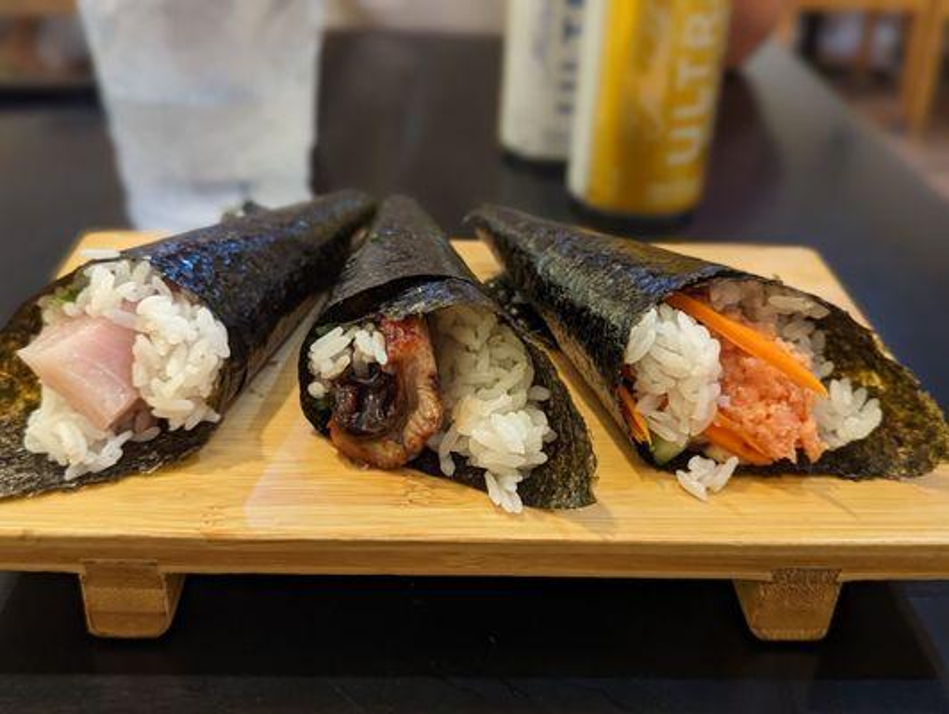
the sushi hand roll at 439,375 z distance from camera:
41.7cm
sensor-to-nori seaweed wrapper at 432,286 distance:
41.2cm
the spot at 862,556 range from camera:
37.9cm
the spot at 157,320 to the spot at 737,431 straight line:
15.3cm
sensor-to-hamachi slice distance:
39.7cm
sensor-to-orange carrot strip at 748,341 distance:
40.6cm
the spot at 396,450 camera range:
39.7cm
